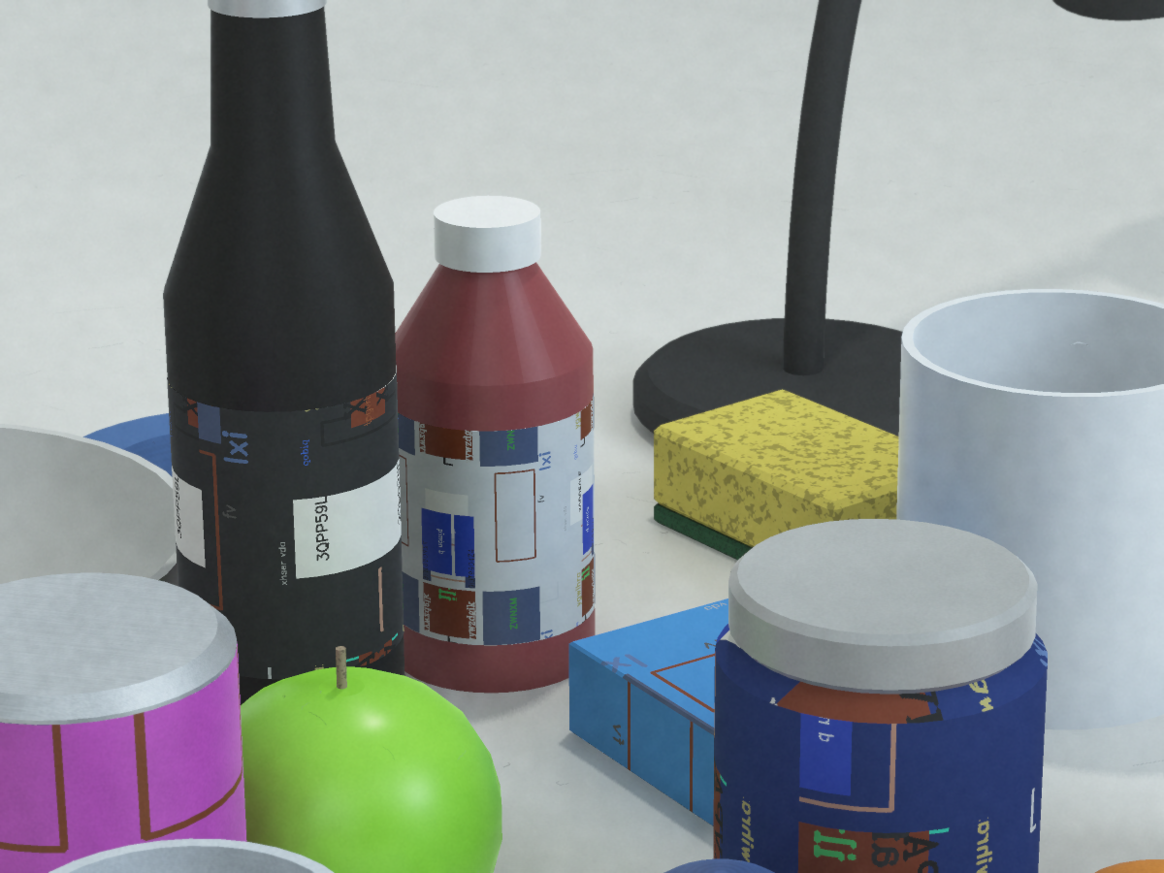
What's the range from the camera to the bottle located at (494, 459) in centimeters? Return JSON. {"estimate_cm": 97.7}
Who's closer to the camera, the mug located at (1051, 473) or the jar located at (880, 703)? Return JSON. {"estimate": "jar"}
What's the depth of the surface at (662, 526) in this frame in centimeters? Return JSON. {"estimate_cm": 111.8}
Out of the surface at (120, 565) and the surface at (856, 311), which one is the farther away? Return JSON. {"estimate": "surface at (856, 311)"}
